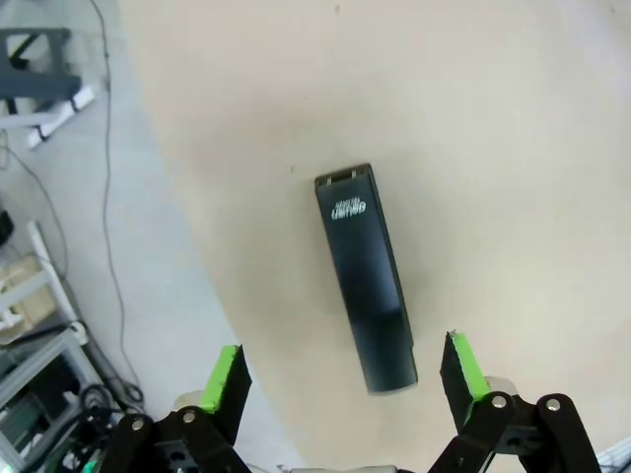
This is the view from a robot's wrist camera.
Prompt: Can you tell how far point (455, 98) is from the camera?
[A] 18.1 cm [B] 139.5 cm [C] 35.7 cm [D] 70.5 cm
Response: A

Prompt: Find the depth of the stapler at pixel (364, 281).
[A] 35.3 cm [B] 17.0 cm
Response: B

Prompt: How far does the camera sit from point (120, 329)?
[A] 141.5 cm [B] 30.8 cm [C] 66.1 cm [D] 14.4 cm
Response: A

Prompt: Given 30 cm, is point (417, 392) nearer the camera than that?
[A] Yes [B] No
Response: A

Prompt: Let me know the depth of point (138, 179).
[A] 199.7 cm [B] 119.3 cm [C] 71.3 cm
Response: B

